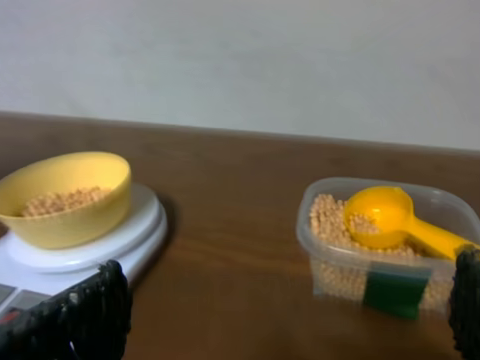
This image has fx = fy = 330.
- The pale yellow bowl @ (65, 173) is on the left or the right of the end effector?
- Left
- Approach-axis distance from fingertips to the yellow scoop @ (381, 203), please.
- 8.4 inches
- Left or right of the claw is the yellow scoop @ (381, 203)?
- Right
- how far the scale @ (19, 274) from gripper fingers
- 12.0 inches
- How much more must the gripper move forward for its fingers to be level with the pale yellow bowl @ (65, 173)?
- 9.6 inches
